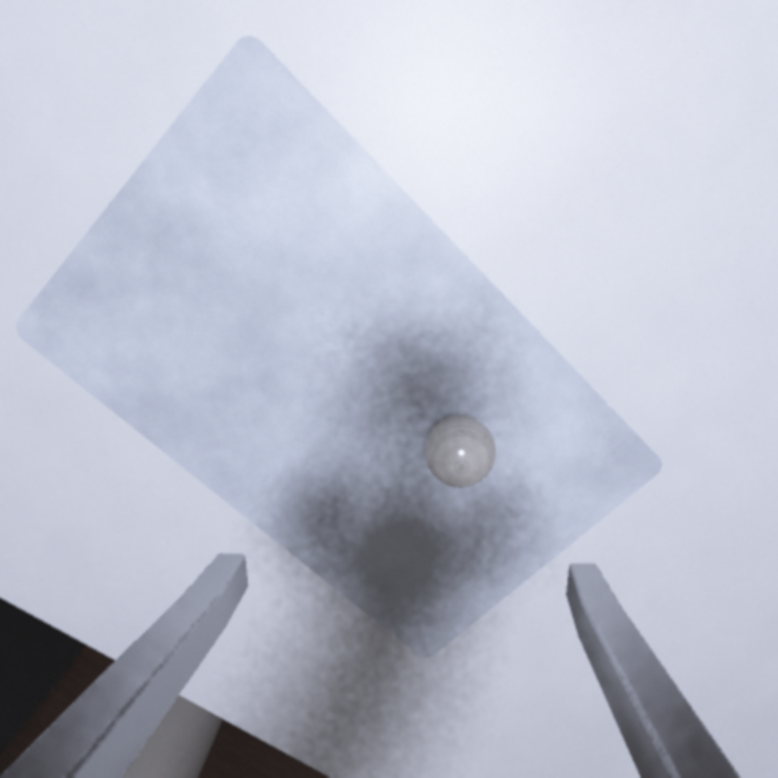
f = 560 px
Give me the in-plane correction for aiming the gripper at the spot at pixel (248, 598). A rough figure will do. Left by 141 millimeters / down by 190 millimeters.
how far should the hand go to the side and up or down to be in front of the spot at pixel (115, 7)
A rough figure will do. Left by 173 millimeters / up by 196 millimeters.
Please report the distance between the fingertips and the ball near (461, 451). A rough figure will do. 191 millimeters.
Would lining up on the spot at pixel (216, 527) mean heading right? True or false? False.
